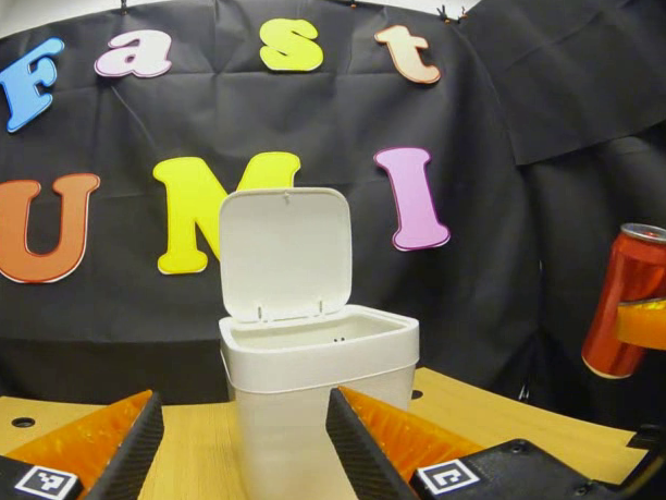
please estimate depth for the surface at [299, 336]
Options: 80.9cm | 41.5cm
41.5cm
Straight-line distance, the surface at [157, 102] to the surface at [182, 473]?
Options: 31.9cm | 52.4cm | 85.9cm | 19.4cm
85.9cm
Which is at less depth: the surface at [465, 131] or the surface at [17, 218]?
Options: the surface at [17, 218] | the surface at [465, 131]
the surface at [17, 218]
Order the surface at [157, 102] and the surface at [316, 403] by distance to the camera: which is closest?
Options: the surface at [316, 403] | the surface at [157, 102]
the surface at [316, 403]
I'm wondering how far the surface at [316, 403] is from the surface at [465, 131].
Options: 151.6cm | 48.1cm | 85.4cm
85.4cm
How far are the surface at [315, 449] and the surface at [17, 218] from each other?
Options: 76.7cm | 48.3cm
76.7cm
Where along the depth axis is the surface at [315, 449], counting from the camera?
Options: 3.8cm | 26.1cm | 7.2cm | 13.7cm
26.1cm
